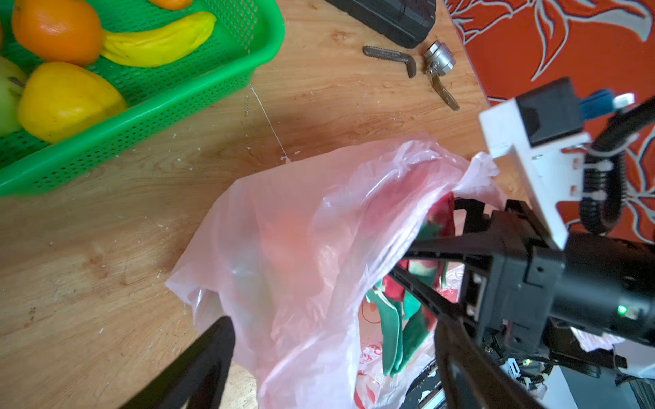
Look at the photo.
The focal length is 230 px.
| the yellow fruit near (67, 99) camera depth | 21cm |
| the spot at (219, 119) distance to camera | 33cm |
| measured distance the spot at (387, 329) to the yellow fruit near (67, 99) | 35cm |
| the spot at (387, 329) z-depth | 20cm |
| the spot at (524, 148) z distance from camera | 14cm |
